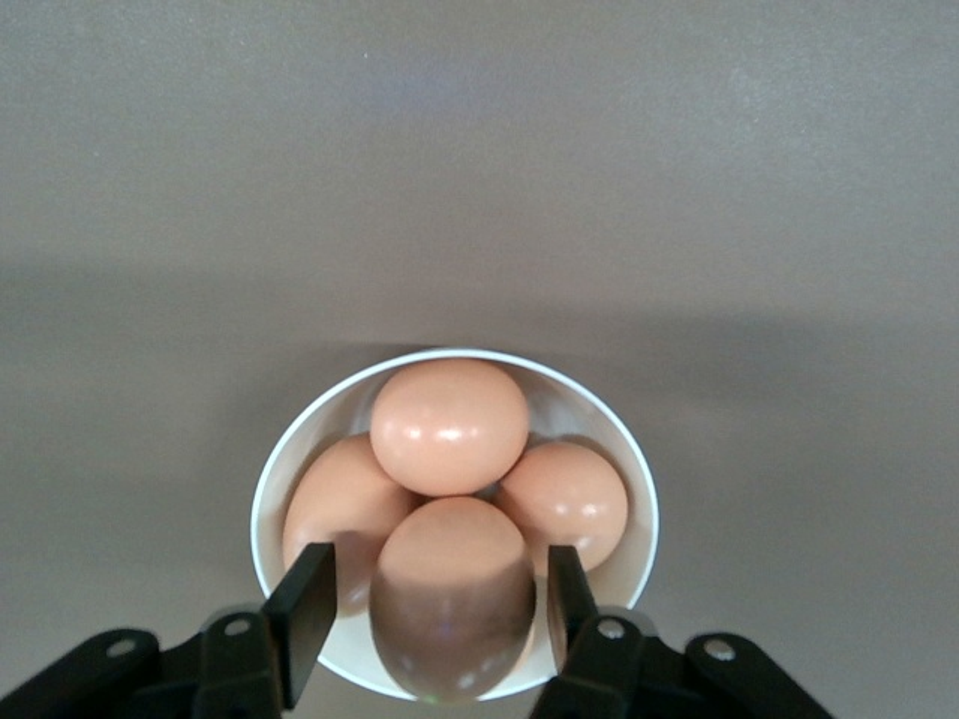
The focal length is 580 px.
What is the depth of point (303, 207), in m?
0.181
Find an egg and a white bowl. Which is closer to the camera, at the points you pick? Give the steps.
Egg: pixel (454, 590), depth ≈ 13.4 cm
White bowl: pixel (564, 408), depth ≈ 18.2 cm
Depths: 13.4 < 18.2
Closer to the camera: egg
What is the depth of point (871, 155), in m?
0.186
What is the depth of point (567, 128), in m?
0.179
